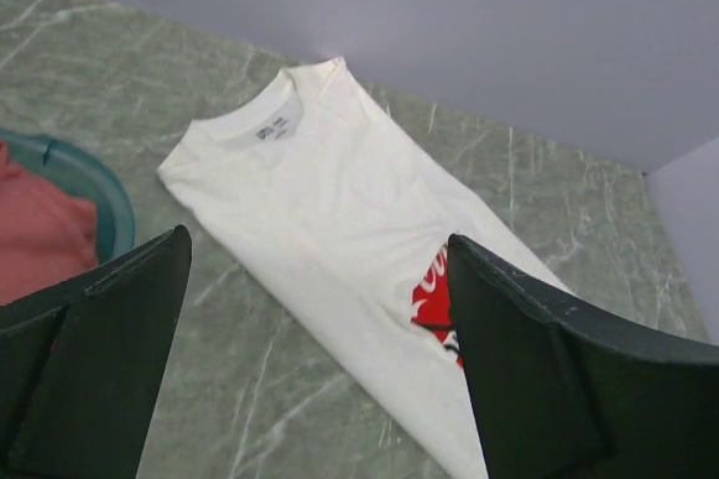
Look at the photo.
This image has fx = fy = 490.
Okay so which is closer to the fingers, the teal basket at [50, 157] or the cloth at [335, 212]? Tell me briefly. The answer is the teal basket.
